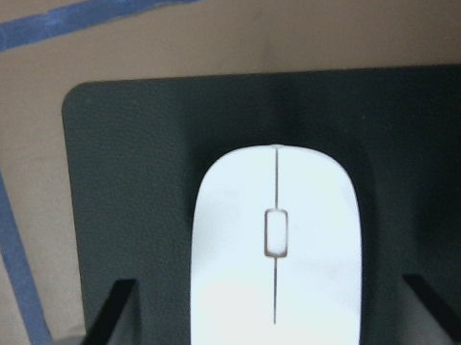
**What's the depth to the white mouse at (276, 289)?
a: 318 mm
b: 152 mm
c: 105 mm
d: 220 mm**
b

